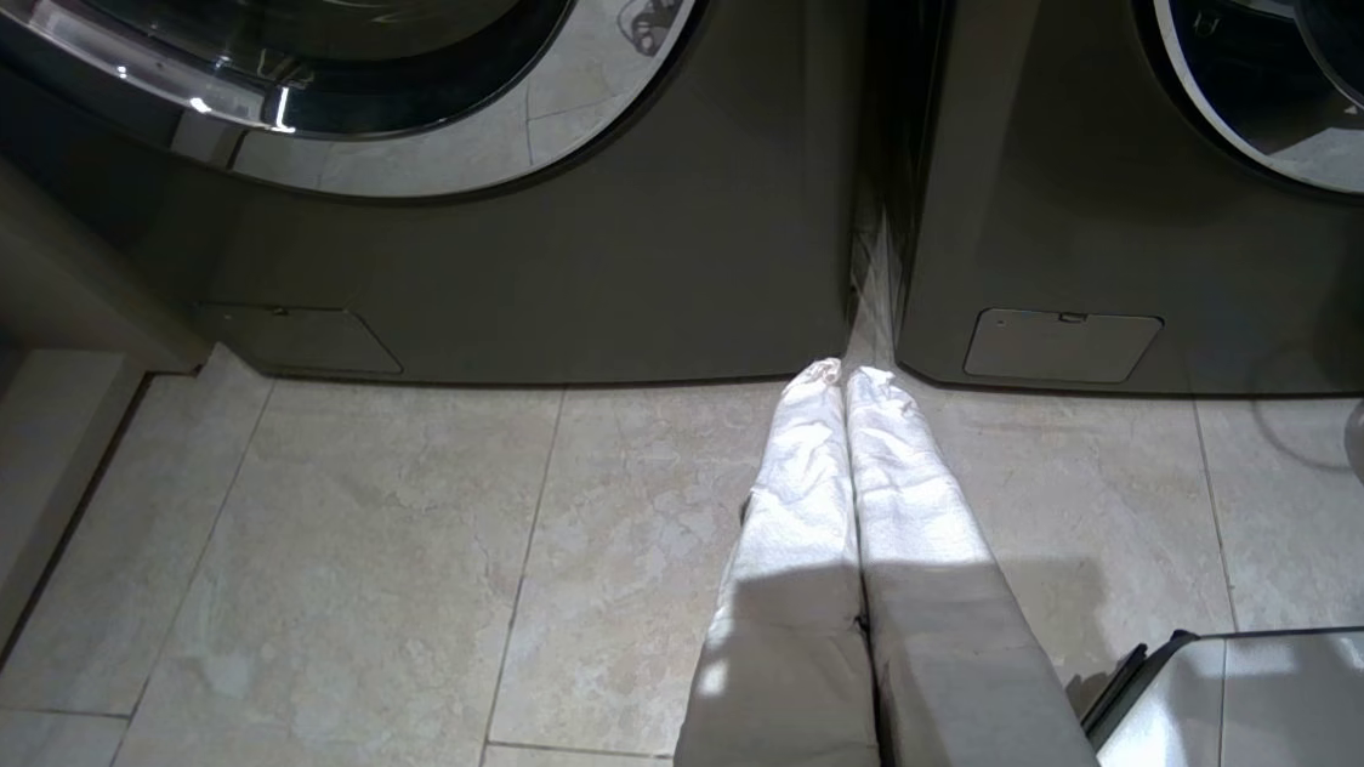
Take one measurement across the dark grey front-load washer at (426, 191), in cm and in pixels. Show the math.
Physical span ≈ 65.7 cm
Edge pixels: (46, 191), (851, 191)
Span in pixels = 851 - 46 = 805 px
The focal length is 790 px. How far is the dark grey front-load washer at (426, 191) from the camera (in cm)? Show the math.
Distance = focal length · physical span / span in pixels = 790 · 65.7 / 805 = 64.5 cm
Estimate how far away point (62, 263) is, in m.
0.745
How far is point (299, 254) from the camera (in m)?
0.692
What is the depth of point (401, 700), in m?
0.741
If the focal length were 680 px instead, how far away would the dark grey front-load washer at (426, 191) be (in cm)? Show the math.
Distance = focal length · physical span / span in pixels = 680 · 65.7 / 805 = 55.5 cm
